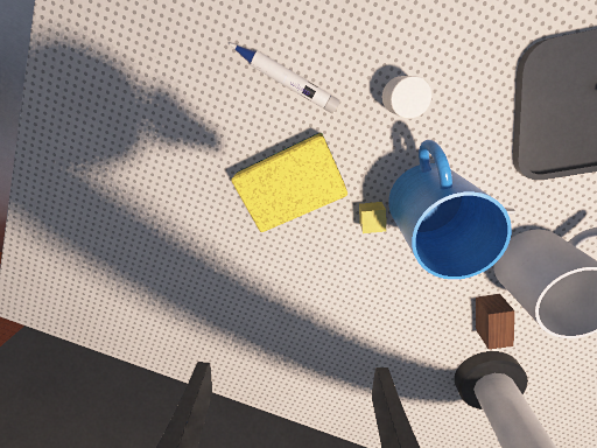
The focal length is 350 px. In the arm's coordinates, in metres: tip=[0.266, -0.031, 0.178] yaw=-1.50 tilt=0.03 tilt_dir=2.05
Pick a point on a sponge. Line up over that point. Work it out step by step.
Sponge: pixel (290, 183)
Going straight down, the gripper lands at: (305, 191)
Offset right in the picture: about -0.016 m
Offset up in the picture: about 0.007 m
Picture right, in the arm's axes = (cos(yaw), sin(yaw)) = (cos(-1.50), sin(-1.50)) = (0.071, -0.997)
Picture up, in the arm's axes = (-sin(yaw), cos(yaw)) = (0.997, 0.071)
Move = offset right * picture right + offset up * picture up = -0.016 * (0.071, -0.997) + 0.007 * (0.997, 0.071) = (0.006, 0.016) m
Goal = tip + move = (0.266, -0.031) + (0.006, 0.016) = (0.272, -0.015) m
Distance to move = sqrt(0.006^2 + 0.016^2) = 0.017 m
Lined up already (within 0.02 m)? 0.017 < 0.02, so yes
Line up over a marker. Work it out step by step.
Marker: pixel (288, 78)
Going straight down, the gripper lands at: (305, 191)
Offset right in the picture: about -0.021 m
Offset up in the picture: about 0.107 m
Picture right, in the arm's axes = (cos(yaw), sin(yaw)) = (cos(-1.50), sin(-1.50)) = (0.071, -0.997)
Picture up, in the arm's axes = (-sin(yaw), cos(yaw)) = (0.997, 0.071)
Move = offset right * picture right + offset up * picture up = -0.021 * (0.071, -0.997) + 0.107 * (0.997, 0.071) = (0.105, 0.029) m
Goal = tip + move = (0.266, -0.031) + (0.105, 0.029) = (0.371, -0.002) m
Distance to move = sqrt(0.105^2 + 0.029^2) = 0.109 m
Lined up already (within 0.02 m)? 0.109 >= 0.02, so no
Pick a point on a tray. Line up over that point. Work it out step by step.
Tray: pixel (556, 107)
Going straight down, the gripper lands at: (305, 191)
Offset right in the picture: about 0.246 m
Offset up in the picture: about 0.090 m
Picture right, in the arm's axes = (cos(yaw), sin(yaw)) = (cos(-1.50), sin(-1.50)) = (0.071, -0.997)
Picture up, in the arm's axes = (-sin(yaw), cos(yaw)) = (0.997, 0.071)
Move = offset right * picture right + offset up * picture up = 0.246 * (0.071, -0.997) + 0.090 * (0.997, 0.071) = (0.107, -0.239) m
Goal = tip + move = (0.266, -0.031) + (0.107, -0.239) = (0.373, -0.270) m
Distance to move = sqrt(0.107^2 + (-0.239)^2) = 0.262 m
Lined up already (within 0.02 m)? 0.262 >= 0.02, so no
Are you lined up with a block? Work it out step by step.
Block: pixel (494, 321)
Going straight down, the gripper lands at: (305, 191)
Offset right in the picture: about 0.228 m
Offset up in the picture: about -0.148 m
Picture right, in the arm's axes = (cos(yaw), sin(yaw)) = (cos(-1.50), sin(-1.50)) = (0.071, -0.997)
Picture up, in the arm's axes = (-sin(yaw), cos(yaw)) = (0.997, 0.071)
Move = offset right * picture right + offset up * picture up = 0.228 * (0.071, -0.997) + (-0.148) * (0.997, 0.071) = (-0.131, -0.238) m
Goal = tip + move = (0.266, -0.031) + (-0.131, -0.238) = (0.135, -0.269) m
Distance to move = sqrt((-0.131)^2 + (-0.238)^2) = 0.272 m
Lined up (within 0.02 m)? 0.272 >= 0.02, so no
